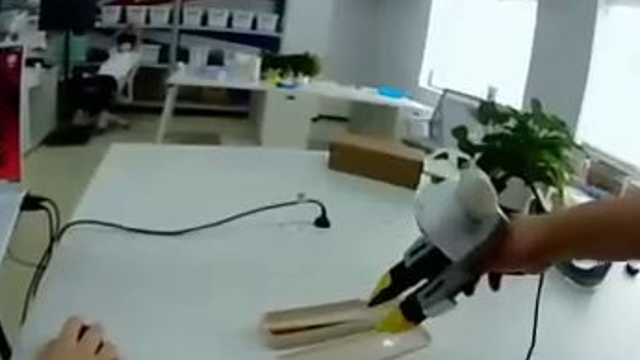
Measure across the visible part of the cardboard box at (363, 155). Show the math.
Real size ~ 29.1 cm
Edge pixels: (331, 148), (421, 170)
Apparent size = sqrt((421 - 331)**2 + (170 - 148)**2) = 93 px
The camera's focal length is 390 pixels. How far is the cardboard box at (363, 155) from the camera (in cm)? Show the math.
Depth = focal length * real size / apparent size = 390 * 29.1 / 93 = 122.0 cm
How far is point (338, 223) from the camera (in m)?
0.875
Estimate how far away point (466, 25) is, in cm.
370.9
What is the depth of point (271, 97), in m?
3.198
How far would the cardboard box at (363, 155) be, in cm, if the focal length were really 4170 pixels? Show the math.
Depth = focal length * real size / apparent size = 4170 * 29.1 / 93 = 1304.8 cm
